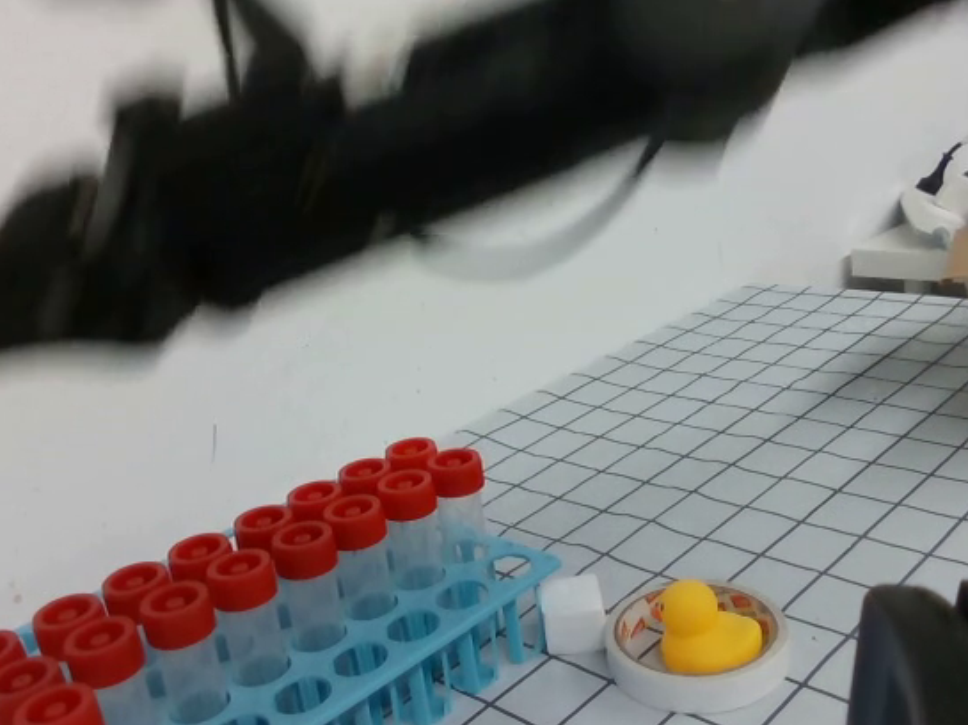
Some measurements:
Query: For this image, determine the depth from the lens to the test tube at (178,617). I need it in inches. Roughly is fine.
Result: 18 inches
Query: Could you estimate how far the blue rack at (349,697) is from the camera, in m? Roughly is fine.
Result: 0.48 metres
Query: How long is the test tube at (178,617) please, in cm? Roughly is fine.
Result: 6 centimetres
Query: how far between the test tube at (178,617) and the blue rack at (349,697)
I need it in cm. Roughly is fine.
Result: 8 centimetres
